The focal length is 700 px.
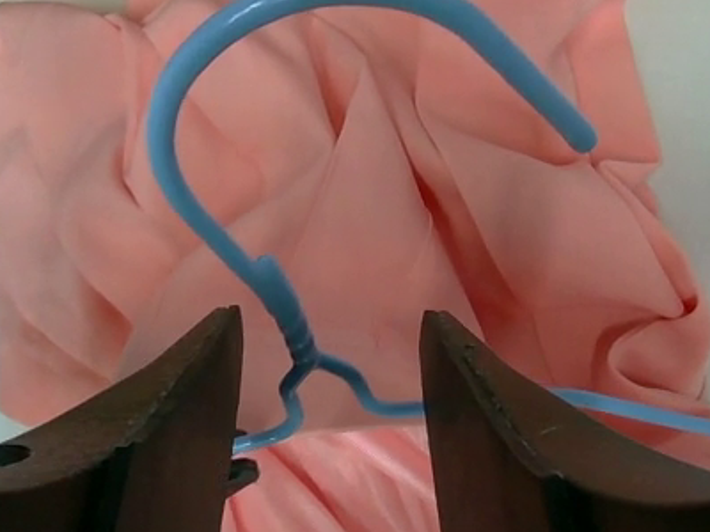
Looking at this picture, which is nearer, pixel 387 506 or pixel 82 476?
pixel 82 476

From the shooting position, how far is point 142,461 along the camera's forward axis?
0.080m

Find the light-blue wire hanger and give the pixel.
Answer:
(286, 6)

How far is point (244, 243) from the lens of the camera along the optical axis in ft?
0.904

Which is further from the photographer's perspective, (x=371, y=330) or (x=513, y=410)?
(x=371, y=330)

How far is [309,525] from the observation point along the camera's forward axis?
31.4 centimetres

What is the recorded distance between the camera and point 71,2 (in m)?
0.392

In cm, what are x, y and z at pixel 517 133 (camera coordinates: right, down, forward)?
(6.5, -5.3, 28.3)

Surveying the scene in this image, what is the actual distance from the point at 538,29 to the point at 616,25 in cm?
4.1

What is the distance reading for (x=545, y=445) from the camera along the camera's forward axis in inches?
3.05

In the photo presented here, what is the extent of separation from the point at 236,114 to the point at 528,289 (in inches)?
5.31

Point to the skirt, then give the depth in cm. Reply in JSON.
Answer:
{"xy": [464, 210], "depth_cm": 26.6}

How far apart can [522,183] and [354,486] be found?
15.6 centimetres

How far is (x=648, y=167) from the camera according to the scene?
0.283 meters

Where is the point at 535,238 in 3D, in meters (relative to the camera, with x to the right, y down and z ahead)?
(0.066, -0.010, 0.257)

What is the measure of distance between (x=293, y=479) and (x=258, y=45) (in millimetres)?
193

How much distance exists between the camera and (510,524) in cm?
7.8

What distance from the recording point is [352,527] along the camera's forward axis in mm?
314
